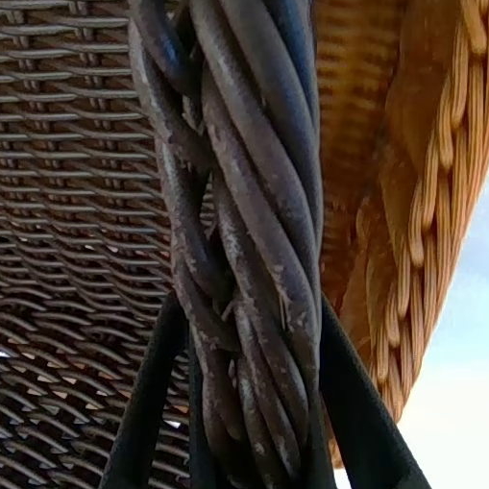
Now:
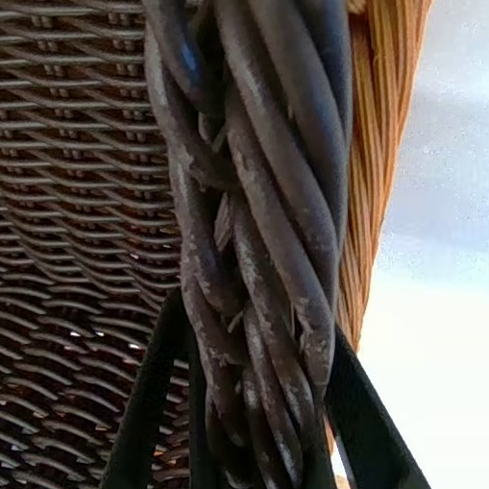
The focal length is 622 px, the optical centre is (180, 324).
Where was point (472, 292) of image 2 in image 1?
[475, 350]
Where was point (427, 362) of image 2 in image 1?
[433, 416]
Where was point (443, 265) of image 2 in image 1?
[450, 324]
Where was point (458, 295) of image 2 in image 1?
[463, 352]
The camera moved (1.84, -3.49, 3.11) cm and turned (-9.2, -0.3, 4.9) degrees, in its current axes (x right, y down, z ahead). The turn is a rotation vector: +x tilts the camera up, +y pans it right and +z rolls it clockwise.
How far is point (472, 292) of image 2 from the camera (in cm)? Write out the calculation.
Same point in image 1: (475, 350)
Lens distortion: small
Corrected for the turn = (475, 350) rotated by (9.2, 0.3, -4.9) degrees = (479, 224)
Shift in y = 224 - 292 = -68 px
Pixels from centre = 224 - 324 = -100 px
Depth = (focal length · move down - pixels from centre · move ahead) / shift = (622 · (-3.49) - (-100) · 3.11) / (-68) = (-2170.78 - (-311)) / (-68) = -1859.78 / (-68) = 27.3 cm
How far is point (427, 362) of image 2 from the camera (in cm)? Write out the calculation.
Same point in image 1: (433, 416)
Lens distortion: small
Corrected for the turn = (433, 416) rotated by (9.2, 0.3, -4.9) degrees = (437, 294)
Shift in y = 294 - 362 = -68 px
Pixels from centre = 294 - 324 = -30 px
Depth = (focal length · move down - pixels from centre · move ahead) / shift = (622 · (-3.49) - (-30) · 3.11) / (-68) = (-2170.78 - (-93.3)) / (-68) = -2077.48 / (-68) = 30.6 cm
